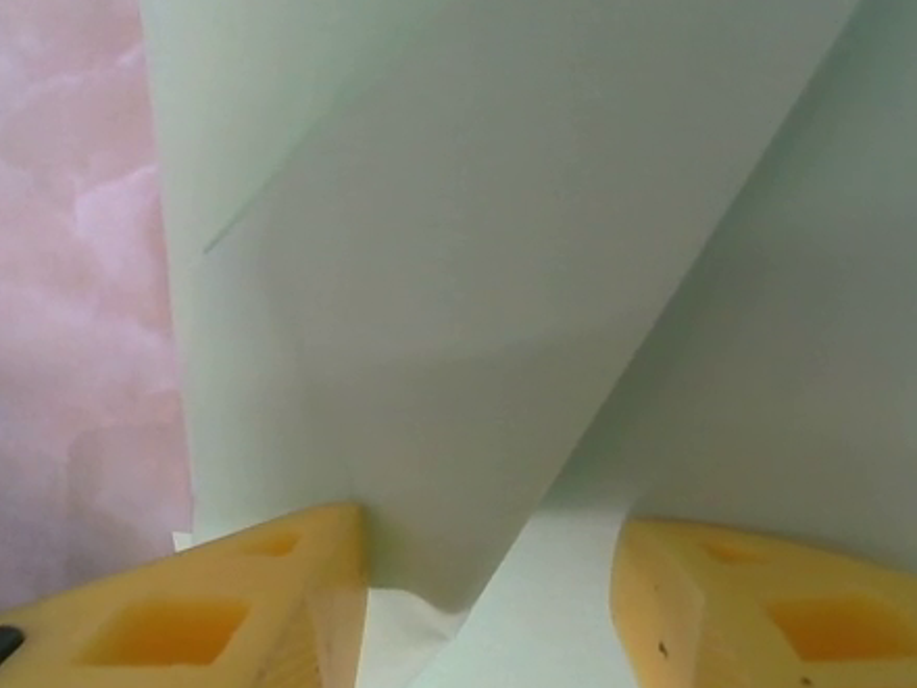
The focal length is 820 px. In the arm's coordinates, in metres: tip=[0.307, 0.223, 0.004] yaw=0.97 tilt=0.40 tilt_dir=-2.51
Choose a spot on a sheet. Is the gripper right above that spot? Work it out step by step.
Sheet: pixel (567, 140)
Going straight down, the gripper lands at: (510, 541)
Gap right in the image ≈ 0.007 m
Gap up in the image ≈ 0.047 m
Image right, in the arm's axes = (cos(yaw), sin(yaw)) = (cos(0.97), sin(0.97)) = (0.565, 0.825)
Image up, in the arm's axes = (-sin(yaw), cos(yaw)) = (-0.825, 0.565)
Move = gap right * image right + gap up * image up = 0.007 * (0.565, 0.825) + 0.047 * (-0.825, 0.565) = (-0.035, 0.032) m
Target = tip + move = (0.307, 0.223) + (-0.035, 0.032) = (0.272, 0.255) m
Distance to move = sqrt((-0.035)^2 + 0.032^2) = 0.047 m
Lined up (within 0.02 m)? 0.047 >= 0.02, so no
